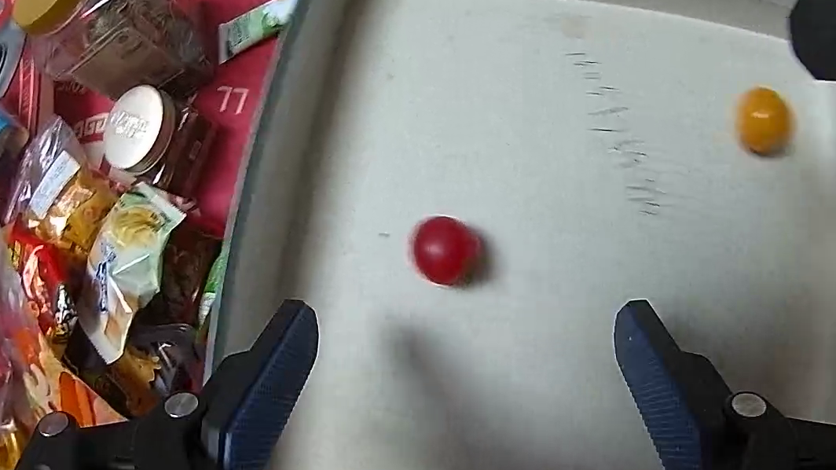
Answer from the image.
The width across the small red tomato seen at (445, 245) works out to 2.0 centimeters.
